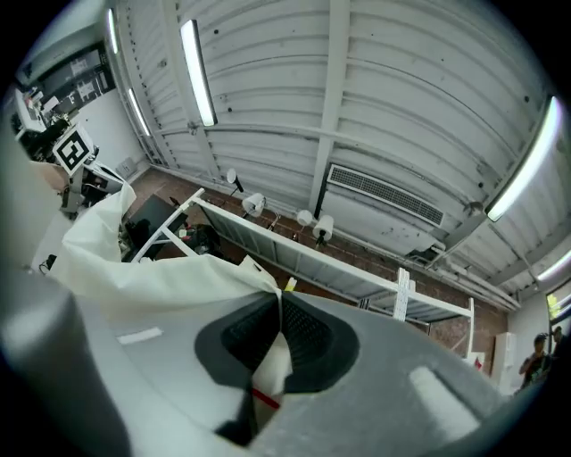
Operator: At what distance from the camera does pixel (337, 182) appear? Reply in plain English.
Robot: It's about 116 cm away.
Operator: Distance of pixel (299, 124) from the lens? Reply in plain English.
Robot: Close to 118 cm.
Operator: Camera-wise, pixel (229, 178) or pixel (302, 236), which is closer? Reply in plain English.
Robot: It's pixel (229, 178).
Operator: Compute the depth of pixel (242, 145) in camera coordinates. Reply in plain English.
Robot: Close to 171 cm.
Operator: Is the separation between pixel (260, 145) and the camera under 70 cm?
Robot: No
